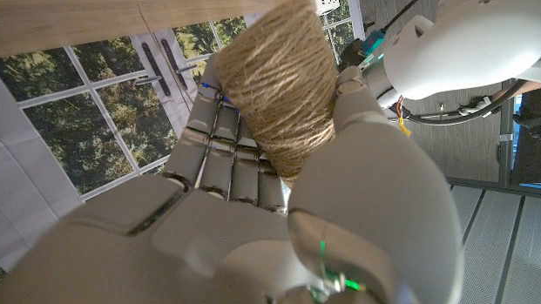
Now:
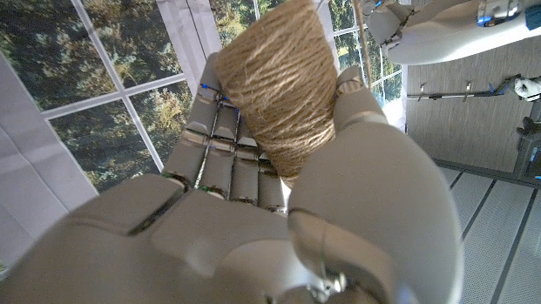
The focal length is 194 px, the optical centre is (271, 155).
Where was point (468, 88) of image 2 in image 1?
[441, 108]
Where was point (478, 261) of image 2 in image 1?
[476, 275]
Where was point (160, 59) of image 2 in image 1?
[165, 141]
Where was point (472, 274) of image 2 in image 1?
[472, 289]
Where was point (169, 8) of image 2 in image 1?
[170, 104]
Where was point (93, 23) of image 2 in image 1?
[117, 127]
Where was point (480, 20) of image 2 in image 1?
hidden
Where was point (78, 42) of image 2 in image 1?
[107, 141]
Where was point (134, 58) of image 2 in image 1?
[146, 144]
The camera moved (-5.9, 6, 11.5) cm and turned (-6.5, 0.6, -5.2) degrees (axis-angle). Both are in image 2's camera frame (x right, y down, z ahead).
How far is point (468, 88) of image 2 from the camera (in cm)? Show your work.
Match in image 1: (441, 108)
Lens distortion: small
Without the rotation = (441, 108) rotated by (6.5, -0.6, 5.2) degrees = (447, 101)
Disparity in x = 447 − 468 = -21 px
Pixels from centre = 447 − 271 = 176 px
Depth = (focal length × move right − pixels from centre × move ahead) / disparity = (194 × (-5.9) − 176 × 11.5) / (-21) = (-1144.6 − 2024) / (-21) = -3168.6 / (-21) = 150.9 cm
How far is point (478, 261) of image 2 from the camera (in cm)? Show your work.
Match in image 1: (476, 275)
Lens distortion: small, but non-square pixels can throw off triangulation
Depth by eye ≈ 115.4 cm
